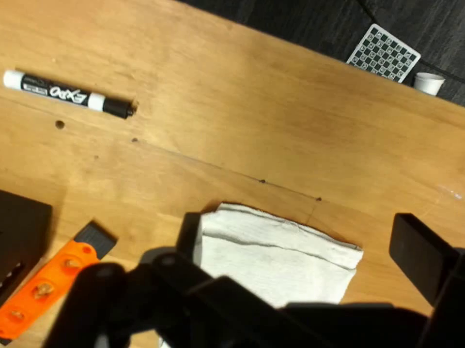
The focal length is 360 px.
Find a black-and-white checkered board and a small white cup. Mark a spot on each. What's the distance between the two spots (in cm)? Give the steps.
Black-and-white checkered board: pixel (384, 53), depth ≈ 125.4 cm
Small white cup: pixel (428, 83), depth ≈ 125.4 cm
Difference across the image ≈ 19.0 cm
Depth difference = 125.4 - 125.4 = 0.0 cm
Total distance = √(difference across the image² + depth difference²) = √(19.0² + 0.0²) = 19.0 cm
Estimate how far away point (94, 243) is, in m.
0.41
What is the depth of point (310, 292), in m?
0.44
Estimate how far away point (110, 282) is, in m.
0.10
